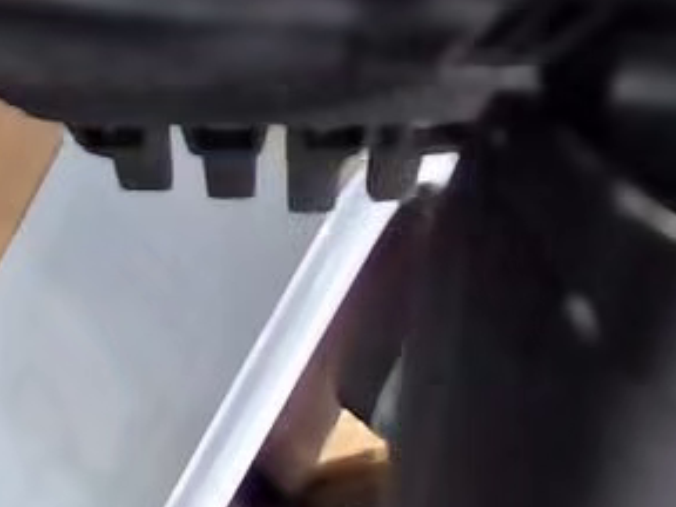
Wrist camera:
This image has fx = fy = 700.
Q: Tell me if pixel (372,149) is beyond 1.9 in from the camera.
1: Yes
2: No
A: 1
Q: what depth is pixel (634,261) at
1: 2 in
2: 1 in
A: 1
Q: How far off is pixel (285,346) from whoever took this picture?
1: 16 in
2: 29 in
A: 1
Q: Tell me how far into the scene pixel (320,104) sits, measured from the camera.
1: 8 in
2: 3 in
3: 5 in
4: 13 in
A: 2
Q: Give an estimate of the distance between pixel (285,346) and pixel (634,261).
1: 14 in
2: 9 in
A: 1
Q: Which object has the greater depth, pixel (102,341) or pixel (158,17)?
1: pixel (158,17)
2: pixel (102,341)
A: 2
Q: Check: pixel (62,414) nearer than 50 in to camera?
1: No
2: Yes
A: 2
